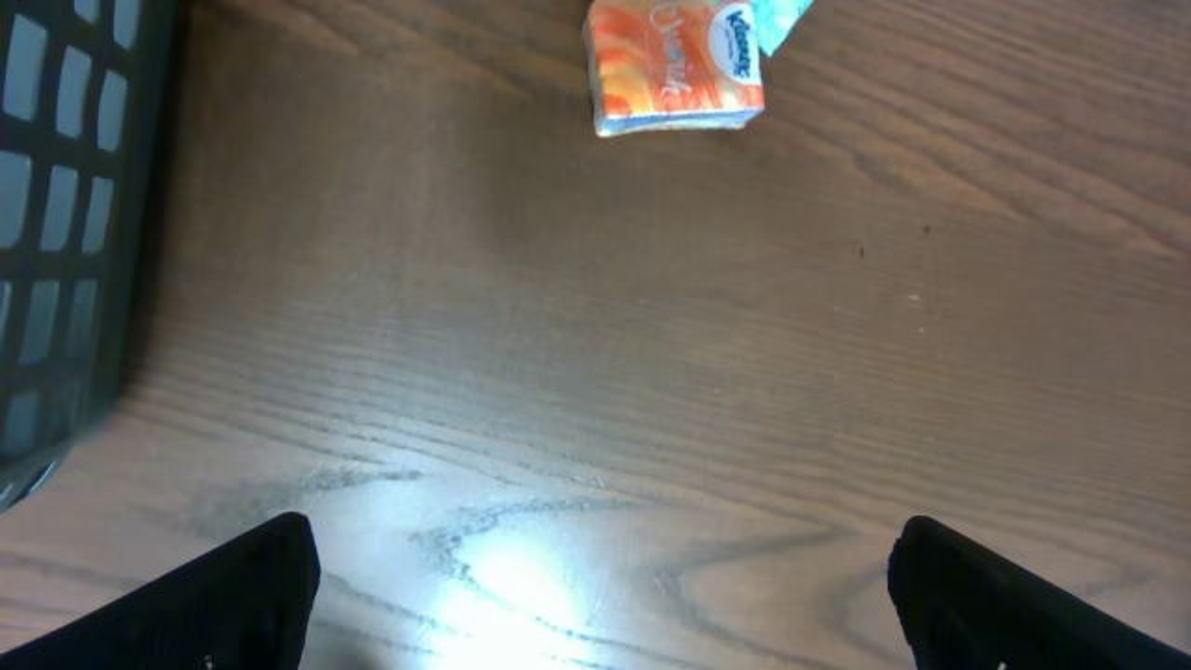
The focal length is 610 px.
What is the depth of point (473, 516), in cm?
28.8
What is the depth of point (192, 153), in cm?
25.6
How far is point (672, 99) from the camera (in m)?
0.250
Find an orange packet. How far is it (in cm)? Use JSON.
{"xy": [672, 47], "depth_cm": 24.9}
